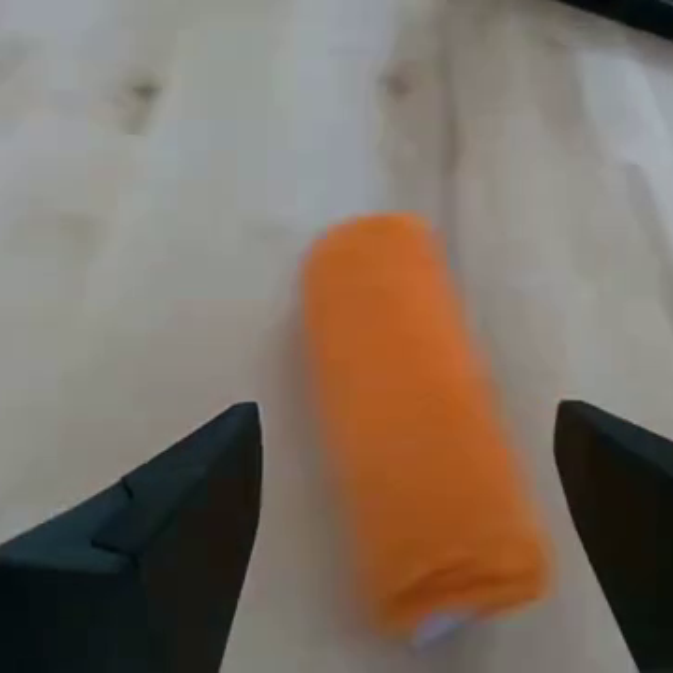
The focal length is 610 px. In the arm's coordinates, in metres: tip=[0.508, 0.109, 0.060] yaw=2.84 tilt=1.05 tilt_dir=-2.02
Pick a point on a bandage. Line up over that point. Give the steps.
Bandage: pixel (417, 421)
Going straight down, the gripper lands at: (360, 511)
Gap right in the image ≈ 0.011 m
Gap up in the image ≈ 0.018 m
Image right, in the arm's axes = (cos(yaw), sin(yaw)) = (cos(2.84), sin(2.84)) = (-0.955, 0.297)
Image up, in the arm's axes = (-sin(yaw), cos(yaw)) = (-0.297, -0.955)
Move = gap right × image right + gap up × image up = 0.011 × (-0.955, 0.297) + 0.018 × (-0.297, -0.955) = (-0.016, -0.014) m
Target = tip + move = (0.508, 0.109) + (-0.016, -0.014) = (0.492, 0.095) m
Distance to move = √((-0.016)² + (-0.014)²) = 0.021 m
Already lined up (within 0.02 m)? 0.021 ≥ 0.02, so no
